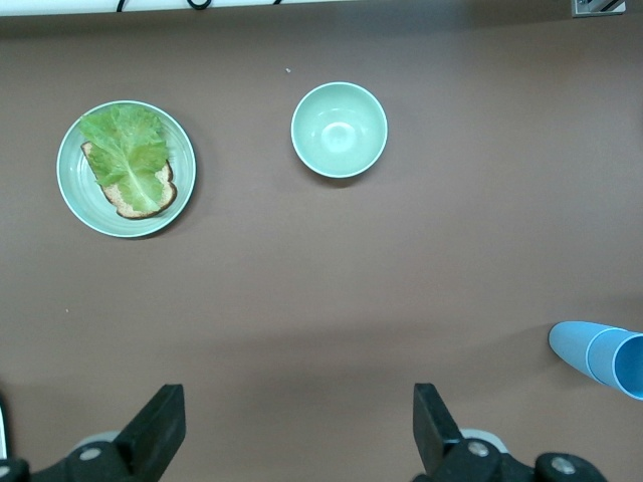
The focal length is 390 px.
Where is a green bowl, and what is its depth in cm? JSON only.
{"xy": [340, 130], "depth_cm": 58.2}
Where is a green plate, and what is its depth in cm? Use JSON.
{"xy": [70, 196], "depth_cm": 56.3}
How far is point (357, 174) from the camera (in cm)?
59.8
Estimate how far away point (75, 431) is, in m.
0.587
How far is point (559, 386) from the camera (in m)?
0.609
